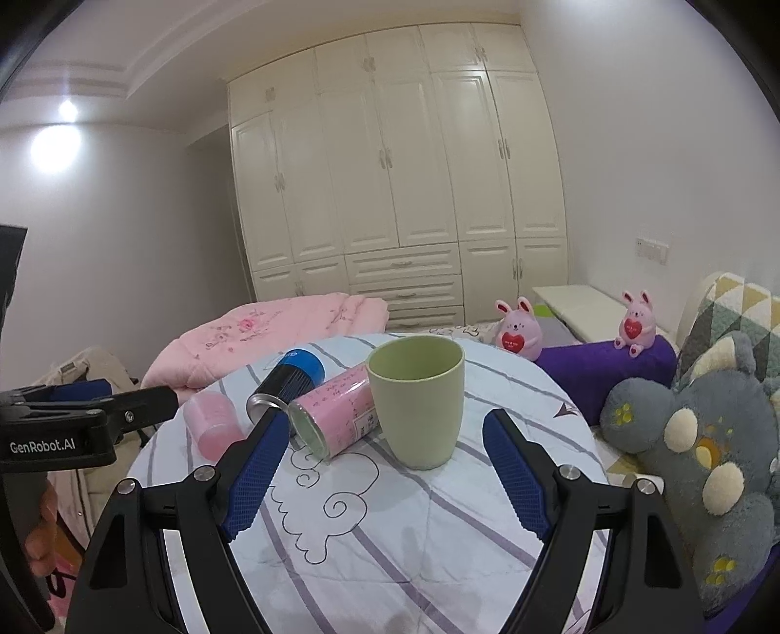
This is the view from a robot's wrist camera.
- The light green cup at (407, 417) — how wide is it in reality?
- 7 centimeters.
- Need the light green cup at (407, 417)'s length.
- 12 centimeters.
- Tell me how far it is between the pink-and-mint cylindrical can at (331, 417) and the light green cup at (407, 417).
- 8 centimeters.
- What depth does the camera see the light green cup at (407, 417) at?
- 22 centimeters.
